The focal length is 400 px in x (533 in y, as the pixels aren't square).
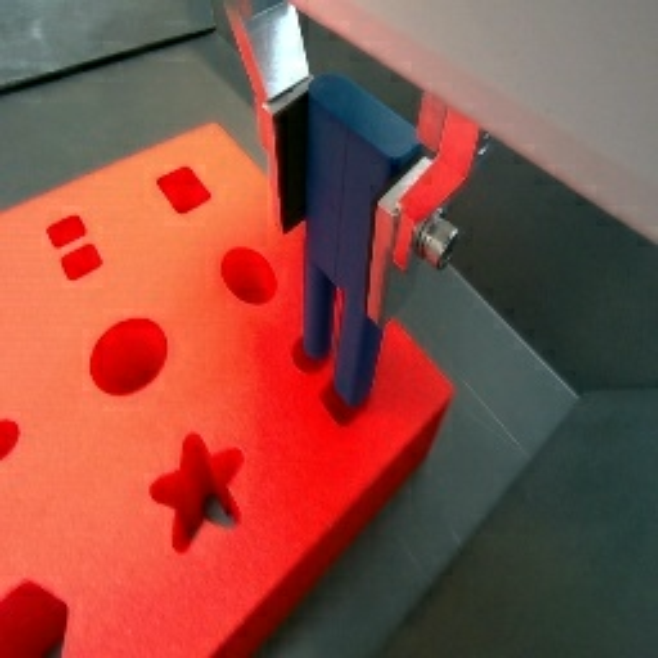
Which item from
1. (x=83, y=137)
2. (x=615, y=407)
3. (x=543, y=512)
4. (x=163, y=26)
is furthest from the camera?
(x=163, y=26)

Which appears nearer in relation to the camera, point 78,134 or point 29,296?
point 29,296

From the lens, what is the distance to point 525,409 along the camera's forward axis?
0.825 feet

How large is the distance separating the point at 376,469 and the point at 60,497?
0.424 ft

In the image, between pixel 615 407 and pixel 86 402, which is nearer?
pixel 86 402

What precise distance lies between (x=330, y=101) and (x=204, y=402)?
0.114 meters

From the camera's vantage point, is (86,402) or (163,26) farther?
(163,26)

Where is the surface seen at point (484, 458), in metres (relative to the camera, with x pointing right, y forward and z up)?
(0.095, 0.233, -0.057)

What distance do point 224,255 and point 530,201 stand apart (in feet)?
0.634

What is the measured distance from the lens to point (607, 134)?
5.7cm

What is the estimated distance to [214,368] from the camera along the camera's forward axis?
0.193 m

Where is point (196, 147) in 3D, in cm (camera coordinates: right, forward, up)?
(-8.8, 28.3, 9.6)

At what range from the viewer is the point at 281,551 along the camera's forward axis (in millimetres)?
154

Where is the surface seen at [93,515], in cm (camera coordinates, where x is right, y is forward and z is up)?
(-9.0, 15.6, -5.5)

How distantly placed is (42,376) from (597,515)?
25.6 centimetres

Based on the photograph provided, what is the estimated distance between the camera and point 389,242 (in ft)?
0.365

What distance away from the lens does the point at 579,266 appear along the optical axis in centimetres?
24.1

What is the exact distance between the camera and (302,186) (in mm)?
147

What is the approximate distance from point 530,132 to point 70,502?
0.180 metres

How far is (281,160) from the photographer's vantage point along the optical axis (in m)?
0.136

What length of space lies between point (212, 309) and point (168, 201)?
0.253 feet

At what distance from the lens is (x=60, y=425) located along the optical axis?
0.174 meters

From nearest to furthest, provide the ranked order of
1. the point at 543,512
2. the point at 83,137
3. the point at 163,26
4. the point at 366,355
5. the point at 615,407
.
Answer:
the point at 366,355 → the point at 543,512 → the point at 615,407 → the point at 83,137 → the point at 163,26
